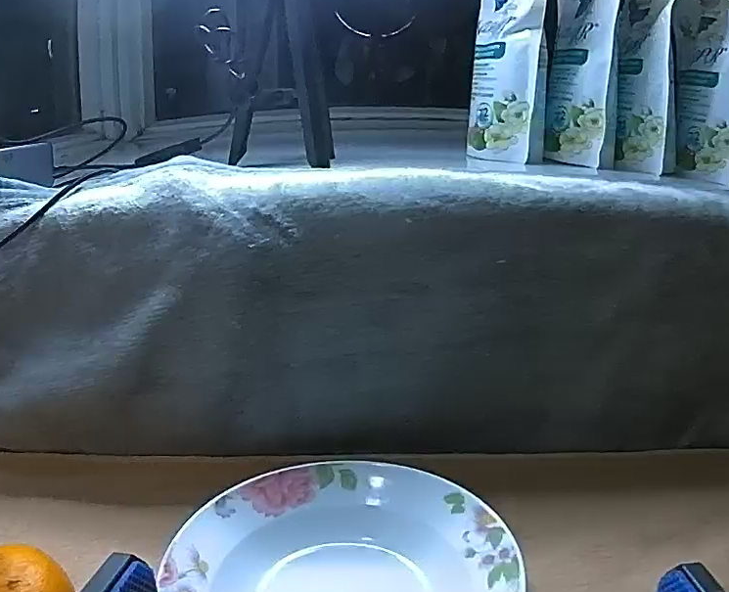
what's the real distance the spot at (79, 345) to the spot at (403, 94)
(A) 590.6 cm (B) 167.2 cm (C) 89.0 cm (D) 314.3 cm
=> (C)
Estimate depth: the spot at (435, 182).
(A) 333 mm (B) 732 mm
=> (A)
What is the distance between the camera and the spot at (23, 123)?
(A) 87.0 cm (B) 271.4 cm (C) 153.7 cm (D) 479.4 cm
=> (A)
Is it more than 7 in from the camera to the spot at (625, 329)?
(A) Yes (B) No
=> (A)
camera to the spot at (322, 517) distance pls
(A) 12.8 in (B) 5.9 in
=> (A)
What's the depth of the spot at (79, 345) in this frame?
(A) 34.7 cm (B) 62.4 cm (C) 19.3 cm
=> (A)
